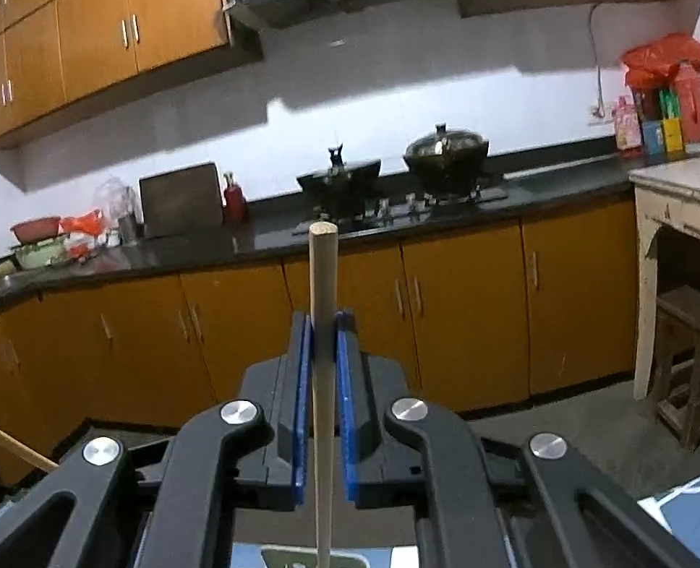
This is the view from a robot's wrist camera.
The pale wooden chopstick at x=323, y=321 lies at roughly 0.11 meters from the camera.
Depth comparison of point x=394, y=129 and point x=582, y=203: the farther is point x=394, y=129.
In this image, the depth of point x=304, y=111 is roughly 1.82 meters.
In this image, the depth of point x=268, y=518 is roughly 1.26 meters.
